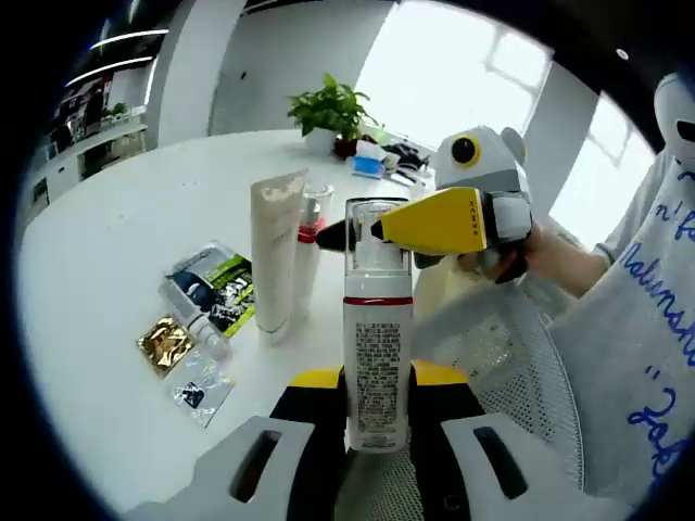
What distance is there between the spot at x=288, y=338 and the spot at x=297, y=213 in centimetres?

15.5 centimeters

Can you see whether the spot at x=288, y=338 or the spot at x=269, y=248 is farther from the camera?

the spot at x=288, y=338

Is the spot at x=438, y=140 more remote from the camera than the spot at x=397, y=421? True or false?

true

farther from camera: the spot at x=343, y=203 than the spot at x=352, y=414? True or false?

true

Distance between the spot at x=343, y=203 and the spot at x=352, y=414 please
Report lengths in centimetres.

54.7 centimeters

